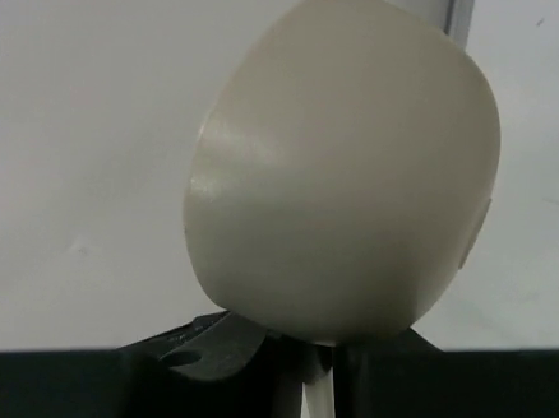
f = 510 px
To pick up the cream spoon, how wide is it across? A rough figure will do.
=> about 52 mm
If I'm looking through this camera, how far away is the cream spoon? A rough figure will do.
=> about 79 mm
